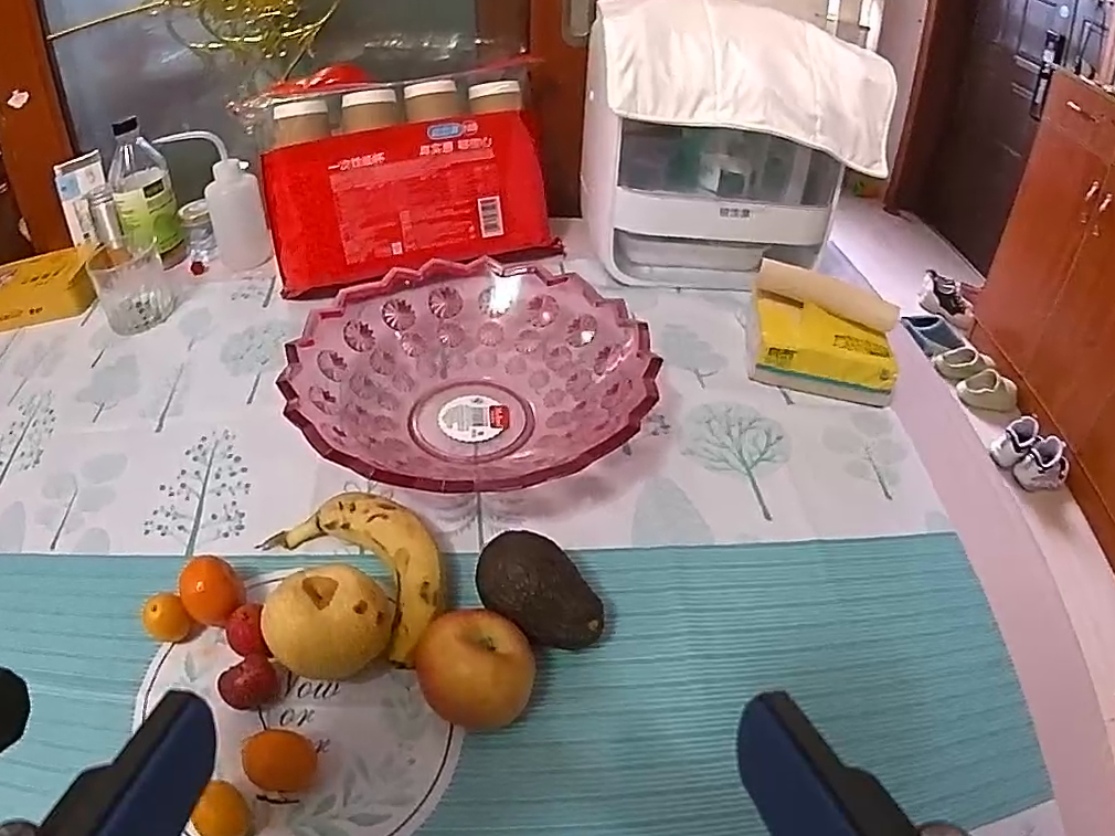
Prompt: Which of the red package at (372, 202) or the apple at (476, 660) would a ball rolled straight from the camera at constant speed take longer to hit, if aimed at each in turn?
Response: the red package

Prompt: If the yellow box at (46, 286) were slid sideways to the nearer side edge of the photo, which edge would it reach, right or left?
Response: left

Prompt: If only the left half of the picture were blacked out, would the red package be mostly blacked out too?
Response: yes

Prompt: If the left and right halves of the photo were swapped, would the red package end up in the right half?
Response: yes

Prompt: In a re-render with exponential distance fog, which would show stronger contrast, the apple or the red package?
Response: the apple

